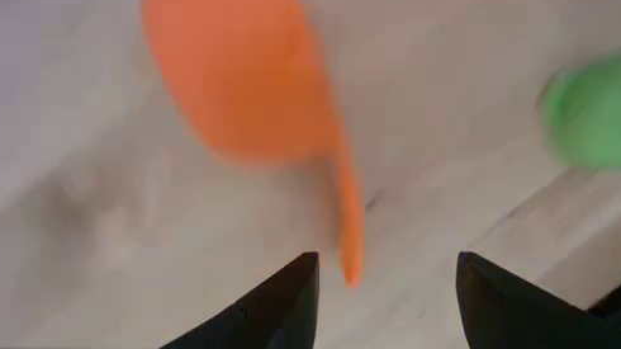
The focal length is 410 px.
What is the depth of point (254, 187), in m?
0.180
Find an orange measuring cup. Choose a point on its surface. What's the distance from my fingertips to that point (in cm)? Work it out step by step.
Where the fingertips would meet: pixel (386, 267), depth ≈ 11.0 cm
Orange measuring cup: pixel (227, 28), depth ≈ 15.6 cm
Ahead = object depth − fingertip depth = 15.6 − 11.0 = 4.6 cm
Right of the fingertips ≈ -5.6 cm
Down from the fingertips ≈ -8.3 cm
Straight-line distance = √(ahead² + right² + down²) = √(4.6² + (-5.6)² + (-8.3)²) = 11.0 cm
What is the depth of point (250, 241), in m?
0.188
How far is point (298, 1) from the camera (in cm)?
16.0
